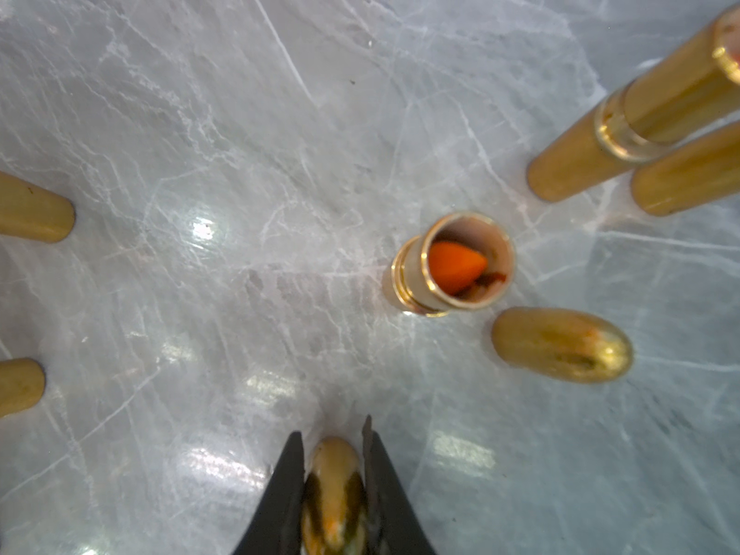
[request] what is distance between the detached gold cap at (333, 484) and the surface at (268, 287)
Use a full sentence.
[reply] distance from the detached gold cap at (333, 484) to the surface at (268, 287) is roughly 62 mm
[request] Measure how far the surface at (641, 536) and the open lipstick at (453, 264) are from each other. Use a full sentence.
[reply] Going straight from the surface at (641, 536) to the open lipstick at (453, 264) covers 120 mm.
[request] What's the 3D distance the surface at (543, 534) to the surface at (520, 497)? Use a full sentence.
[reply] In the real scene, the surface at (543, 534) and the surface at (520, 497) are separated by 13 mm, point to point.
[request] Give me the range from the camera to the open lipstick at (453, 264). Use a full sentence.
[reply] From the lens, the open lipstick at (453, 264) is about 60 mm away.
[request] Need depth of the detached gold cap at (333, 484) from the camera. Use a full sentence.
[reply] Seen from the camera, the detached gold cap at (333, 484) lies at a depth of 85 mm.
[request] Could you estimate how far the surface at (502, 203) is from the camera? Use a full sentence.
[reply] Measured from the camera, the surface at (502, 203) is 120 mm away.
